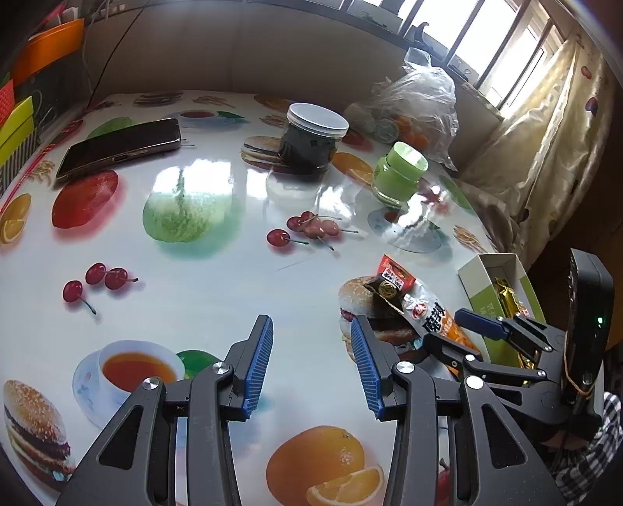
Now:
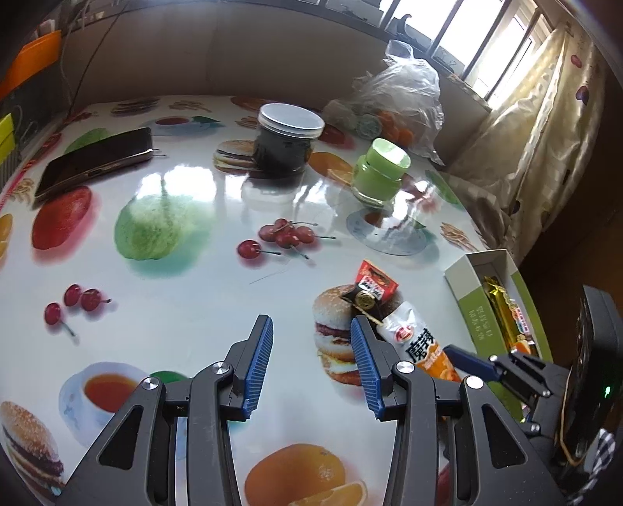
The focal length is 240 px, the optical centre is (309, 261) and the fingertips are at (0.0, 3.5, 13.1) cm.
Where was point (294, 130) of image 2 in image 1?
[321, 129]
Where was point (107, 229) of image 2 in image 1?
[135, 211]
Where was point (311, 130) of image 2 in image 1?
[337, 130]
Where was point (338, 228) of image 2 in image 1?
[358, 224]
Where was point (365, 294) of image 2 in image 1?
[388, 284]
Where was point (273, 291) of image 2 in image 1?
[299, 279]
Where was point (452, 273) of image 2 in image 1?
[464, 272]
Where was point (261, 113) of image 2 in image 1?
[290, 111]
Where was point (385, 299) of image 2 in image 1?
[404, 291]
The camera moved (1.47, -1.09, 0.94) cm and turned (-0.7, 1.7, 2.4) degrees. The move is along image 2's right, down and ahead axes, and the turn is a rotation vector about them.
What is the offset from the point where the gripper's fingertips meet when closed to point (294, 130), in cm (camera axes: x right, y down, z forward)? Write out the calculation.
Match in image 1: (321, 129)
Lens distortion: too large to triangulate
Depth ≈ 20.7 cm
Right of the camera ≈ -1.5 cm
Down from the camera ≈ -12.7 cm
From the fingertips = (right, down, depth) - fingertips = (-1.5, -12.7, 20.7) - (0.0, 3.5, 13.1) = (-1.5, -16.2, 7.6) cm
If I closed now, would that point be between the fingertips? no
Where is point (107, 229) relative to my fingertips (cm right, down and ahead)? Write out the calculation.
Match in image 1: (135, 211)
Lens distortion: large, but it has little effect on this depth
With the camera's turn undone = (135, 211) rotated by (0.7, -1.7, -2.4) degrees = (121, 214)
Disparity in y = 214 - 229 = -15 px
Pixels from centre = 214 - 261 = -47 px
Depth = (focal length × move down - pixels from centre × move ahead) / disparity = (240 × (-1.09) - (-47) × 0.94) / (-15) = (-261.6 - (-44.18)) / (-15) = -217.42 / (-15) = 14.5 cm
Right of the camera ≈ -16.8 cm
Down from the camera ≈ -2.7 cm
From the fingertips = (right, down, depth) - fingertips = (-16.8, -2.7, 14.5) - (0.0, 3.5, 13.1) = (-16.8, -6.2, 1.4) cm
If I closed now, would that point be between the fingertips? no
